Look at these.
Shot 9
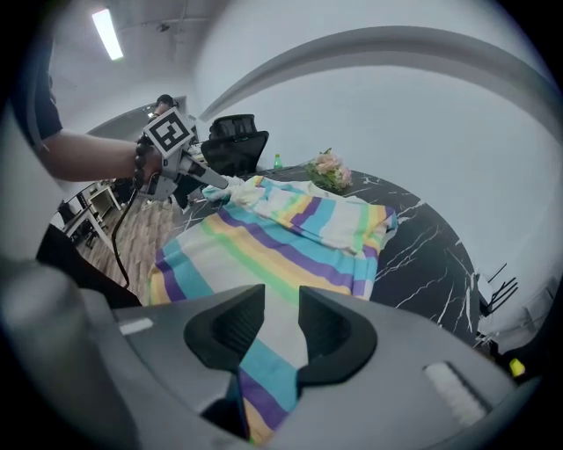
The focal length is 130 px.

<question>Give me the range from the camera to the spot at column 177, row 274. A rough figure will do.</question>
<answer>17 centimetres.</answer>
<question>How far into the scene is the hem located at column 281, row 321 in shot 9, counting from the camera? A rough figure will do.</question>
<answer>13 centimetres.</answer>
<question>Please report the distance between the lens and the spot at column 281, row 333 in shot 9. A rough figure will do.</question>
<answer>12 centimetres.</answer>
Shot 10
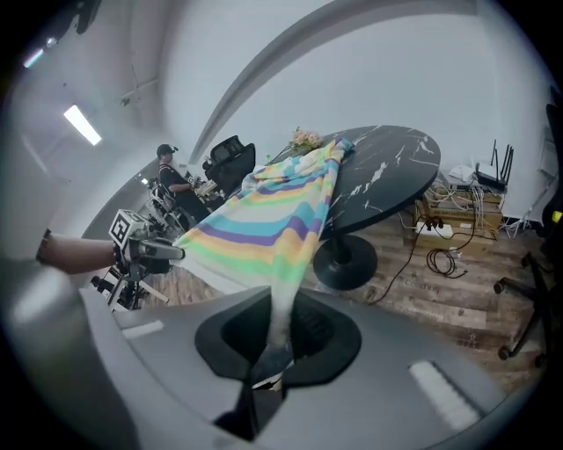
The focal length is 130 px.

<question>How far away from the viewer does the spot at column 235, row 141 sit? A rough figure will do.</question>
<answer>102 centimetres.</answer>
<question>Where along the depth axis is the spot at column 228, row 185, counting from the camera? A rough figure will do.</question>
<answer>120 centimetres.</answer>
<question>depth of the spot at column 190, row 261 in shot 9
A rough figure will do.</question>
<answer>19 centimetres.</answer>
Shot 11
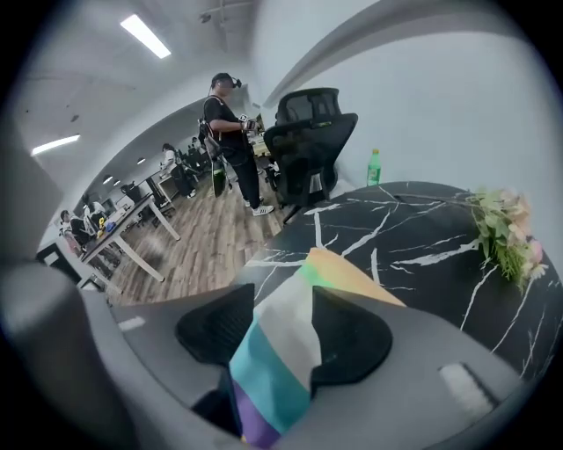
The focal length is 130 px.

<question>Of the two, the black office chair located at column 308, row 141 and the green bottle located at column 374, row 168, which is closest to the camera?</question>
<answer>The green bottle.</answer>
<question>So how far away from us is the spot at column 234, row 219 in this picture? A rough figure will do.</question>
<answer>171 centimetres.</answer>
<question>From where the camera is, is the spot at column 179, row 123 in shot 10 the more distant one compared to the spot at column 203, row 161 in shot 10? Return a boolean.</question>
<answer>False</answer>
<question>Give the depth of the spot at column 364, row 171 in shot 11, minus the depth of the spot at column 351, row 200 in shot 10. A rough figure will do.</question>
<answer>72 centimetres.</answer>
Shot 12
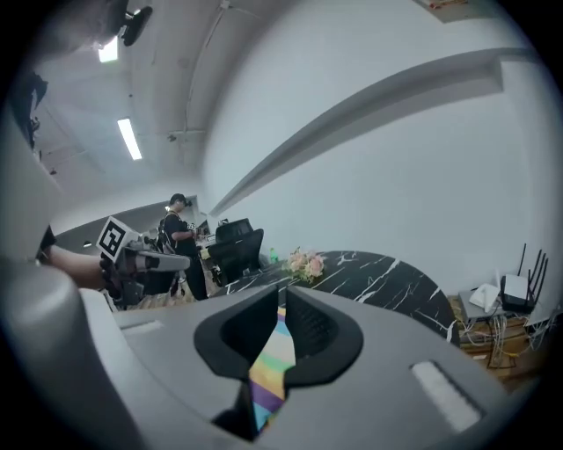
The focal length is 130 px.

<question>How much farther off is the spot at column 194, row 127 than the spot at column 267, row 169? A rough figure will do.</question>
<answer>74 centimetres.</answer>
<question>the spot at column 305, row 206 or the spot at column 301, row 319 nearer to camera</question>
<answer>The spot at column 301, row 319.</answer>
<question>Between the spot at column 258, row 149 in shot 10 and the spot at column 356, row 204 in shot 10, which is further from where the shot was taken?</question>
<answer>The spot at column 258, row 149 in shot 10.</answer>
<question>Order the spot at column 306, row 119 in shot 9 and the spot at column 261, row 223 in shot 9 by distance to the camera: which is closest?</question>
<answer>The spot at column 261, row 223 in shot 9.</answer>
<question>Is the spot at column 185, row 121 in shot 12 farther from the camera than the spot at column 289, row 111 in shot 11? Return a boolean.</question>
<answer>True</answer>
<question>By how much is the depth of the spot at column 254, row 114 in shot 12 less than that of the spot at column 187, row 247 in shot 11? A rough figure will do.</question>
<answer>43 centimetres.</answer>
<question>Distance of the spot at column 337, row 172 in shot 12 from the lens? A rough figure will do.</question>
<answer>82 centimetres.</answer>
